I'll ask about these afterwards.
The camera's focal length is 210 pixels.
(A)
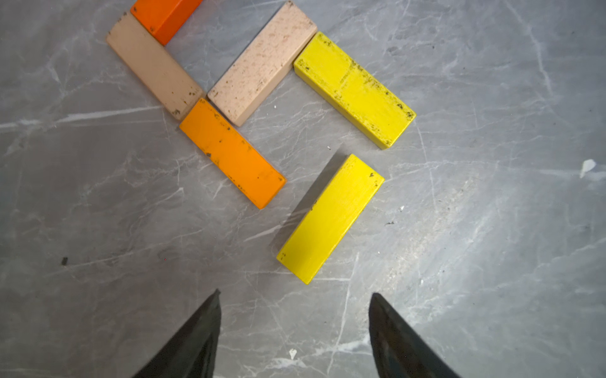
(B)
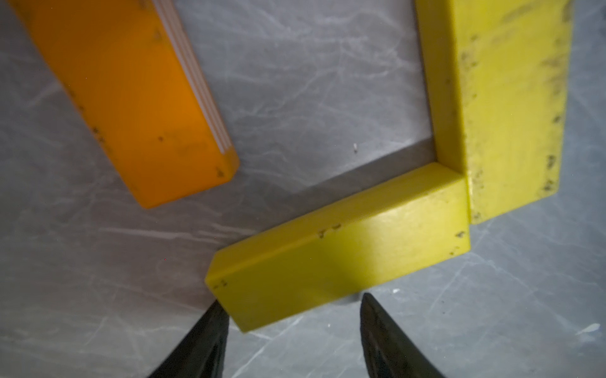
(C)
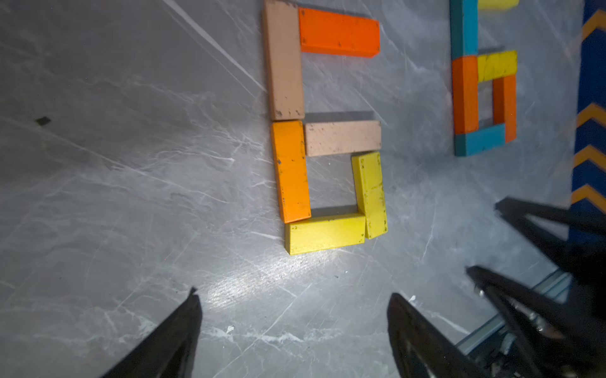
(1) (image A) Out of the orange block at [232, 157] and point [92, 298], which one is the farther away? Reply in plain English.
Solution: Given the orange block at [232, 157] and point [92, 298], the farther one from the lens is point [92, 298].
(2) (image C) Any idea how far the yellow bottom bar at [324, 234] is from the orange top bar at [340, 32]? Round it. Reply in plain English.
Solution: The yellow bottom bar at [324, 234] and the orange top bar at [340, 32] are 0.18 meters apart.
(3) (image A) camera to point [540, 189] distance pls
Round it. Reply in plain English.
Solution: Measured from the camera, point [540, 189] is 0.15 meters away.
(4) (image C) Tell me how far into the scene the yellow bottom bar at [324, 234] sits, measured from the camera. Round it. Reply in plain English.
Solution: The z-distance from the camera to the yellow bottom bar at [324, 234] is 0.22 meters.
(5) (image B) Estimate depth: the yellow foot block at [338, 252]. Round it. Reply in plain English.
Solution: The image puts the yellow foot block at [338, 252] at a depth of 0.07 meters.
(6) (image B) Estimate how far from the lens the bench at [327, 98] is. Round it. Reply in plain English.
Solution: The scene depth at the bench at [327, 98] is 0.07 meters.
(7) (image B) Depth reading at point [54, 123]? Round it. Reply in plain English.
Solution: Looking through the camera, point [54, 123] is about 0.06 meters away.
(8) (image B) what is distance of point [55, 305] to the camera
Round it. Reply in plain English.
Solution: The estimated depth of point [55, 305] from the camera is 0.09 meters.
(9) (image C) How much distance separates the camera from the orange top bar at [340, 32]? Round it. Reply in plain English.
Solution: The distance from the camera to the orange top bar at [340, 32] comes out to 0.20 meters.
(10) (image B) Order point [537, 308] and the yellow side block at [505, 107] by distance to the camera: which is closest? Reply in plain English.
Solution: Comparing point [537, 308] with the yellow side block at [505, 107], the nearer to the camera is the yellow side block at [505, 107].
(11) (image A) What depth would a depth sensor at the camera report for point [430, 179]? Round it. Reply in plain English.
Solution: Point [430, 179] appears at a camera distance of 0.16 meters.
